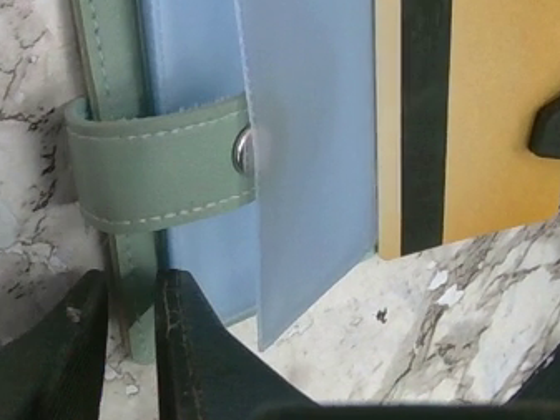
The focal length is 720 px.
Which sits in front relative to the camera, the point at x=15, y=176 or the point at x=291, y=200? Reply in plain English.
The point at x=15, y=176 is nearer.
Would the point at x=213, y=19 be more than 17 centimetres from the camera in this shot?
No.
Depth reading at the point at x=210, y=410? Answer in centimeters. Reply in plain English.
7.6 centimetres from the camera.
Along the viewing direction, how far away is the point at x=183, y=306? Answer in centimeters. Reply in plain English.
11.6 centimetres from the camera.
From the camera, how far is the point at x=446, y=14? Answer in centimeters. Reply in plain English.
The depth is 17.2 centimetres.
